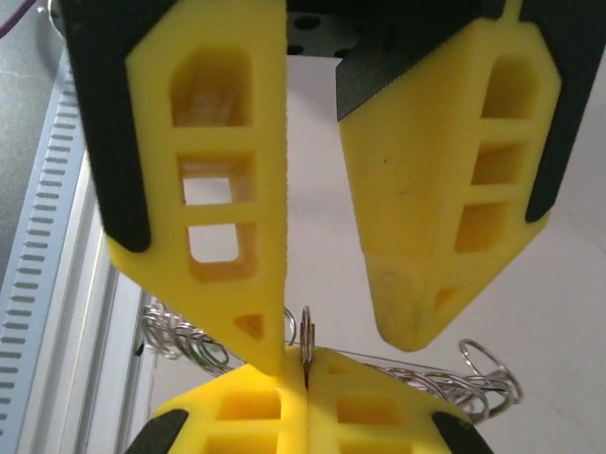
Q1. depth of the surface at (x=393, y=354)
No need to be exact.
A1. Approximately 33 cm

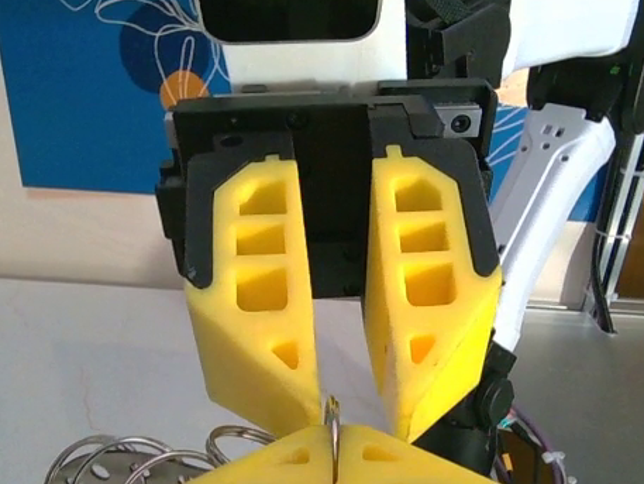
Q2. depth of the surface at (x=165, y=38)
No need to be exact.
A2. Approximately 67 cm

